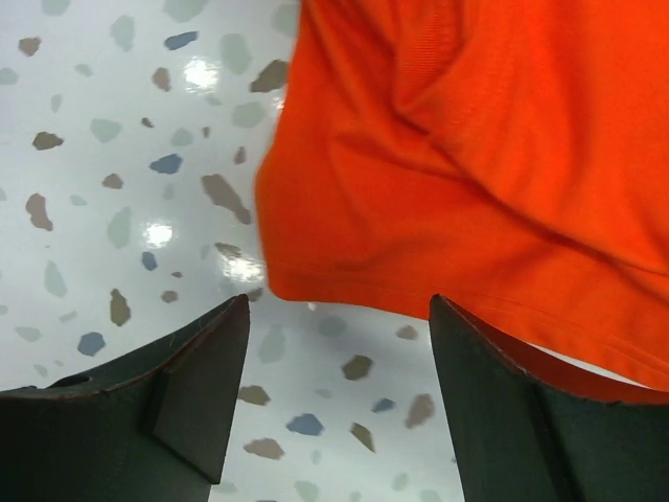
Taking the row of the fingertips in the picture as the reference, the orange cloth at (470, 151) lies above it.
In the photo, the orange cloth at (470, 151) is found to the right of the gripper.
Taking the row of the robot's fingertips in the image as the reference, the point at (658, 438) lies below it.
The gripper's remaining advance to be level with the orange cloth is 62 millimeters.
